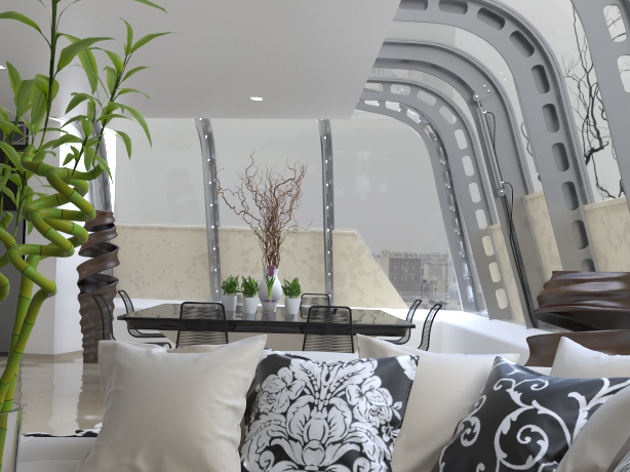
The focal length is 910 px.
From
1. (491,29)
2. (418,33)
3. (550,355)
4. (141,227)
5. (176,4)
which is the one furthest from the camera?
(141,227)

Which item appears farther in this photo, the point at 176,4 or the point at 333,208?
the point at 333,208

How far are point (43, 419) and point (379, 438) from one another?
4723 mm

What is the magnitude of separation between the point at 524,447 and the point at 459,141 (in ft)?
26.6

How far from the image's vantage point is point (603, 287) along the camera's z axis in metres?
4.25

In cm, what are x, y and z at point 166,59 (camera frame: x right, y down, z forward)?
(-122, -146, 771)

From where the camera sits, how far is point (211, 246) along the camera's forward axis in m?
12.1

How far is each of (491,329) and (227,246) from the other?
4.48m

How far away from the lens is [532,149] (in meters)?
6.79

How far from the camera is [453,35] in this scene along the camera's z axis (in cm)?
775

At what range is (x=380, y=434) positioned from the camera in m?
2.86

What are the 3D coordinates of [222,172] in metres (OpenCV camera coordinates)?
(-1.21, -0.82, 12.03)

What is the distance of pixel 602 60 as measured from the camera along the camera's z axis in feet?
16.9

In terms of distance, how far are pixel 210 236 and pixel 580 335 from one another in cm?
826

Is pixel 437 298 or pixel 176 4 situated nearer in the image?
pixel 176 4

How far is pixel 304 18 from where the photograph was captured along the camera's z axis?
6302 mm

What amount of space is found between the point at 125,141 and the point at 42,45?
6455 mm

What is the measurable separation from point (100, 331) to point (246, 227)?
2.41 meters

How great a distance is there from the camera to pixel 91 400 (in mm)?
7935

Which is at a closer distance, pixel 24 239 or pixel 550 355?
pixel 550 355

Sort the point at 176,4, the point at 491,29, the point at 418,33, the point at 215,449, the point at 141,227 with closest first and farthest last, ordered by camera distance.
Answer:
the point at 215,449 → the point at 176,4 → the point at 491,29 → the point at 418,33 → the point at 141,227

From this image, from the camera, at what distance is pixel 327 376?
2938 millimetres

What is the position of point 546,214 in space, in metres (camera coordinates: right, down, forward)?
(1.95, -0.18, 7.57)
